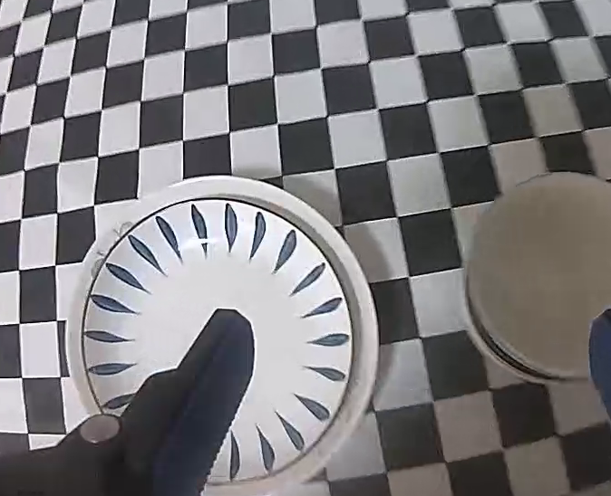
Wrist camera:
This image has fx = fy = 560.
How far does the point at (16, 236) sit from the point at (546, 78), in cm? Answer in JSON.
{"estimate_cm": 46.3}

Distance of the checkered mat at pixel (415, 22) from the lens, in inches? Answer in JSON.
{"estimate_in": 17.0}

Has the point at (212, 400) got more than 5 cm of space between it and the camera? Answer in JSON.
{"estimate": true}

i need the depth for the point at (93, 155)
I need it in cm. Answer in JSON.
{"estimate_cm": 43.8}

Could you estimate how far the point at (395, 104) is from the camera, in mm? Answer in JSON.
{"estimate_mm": 416}

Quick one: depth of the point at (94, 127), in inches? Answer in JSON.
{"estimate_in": 17.5}

